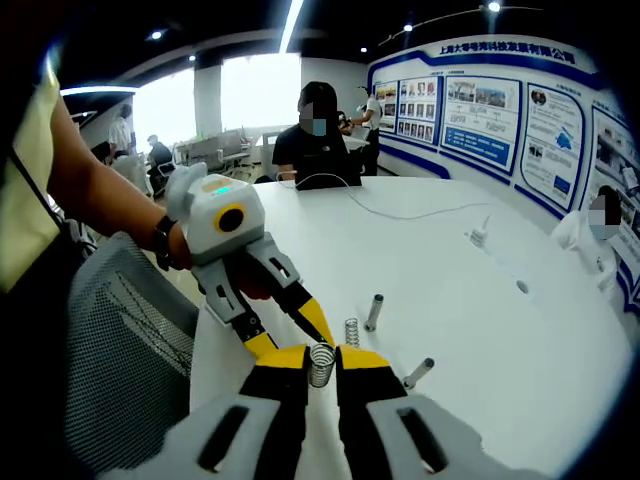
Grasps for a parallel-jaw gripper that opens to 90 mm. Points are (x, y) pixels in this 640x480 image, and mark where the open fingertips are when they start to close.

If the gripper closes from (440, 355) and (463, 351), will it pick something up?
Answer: No

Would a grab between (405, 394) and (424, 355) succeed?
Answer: Yes

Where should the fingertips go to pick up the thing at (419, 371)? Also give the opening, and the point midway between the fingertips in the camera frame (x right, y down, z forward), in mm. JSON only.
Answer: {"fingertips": [[402, 376], [430, 371]], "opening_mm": 33, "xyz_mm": [96, 129, 172]}

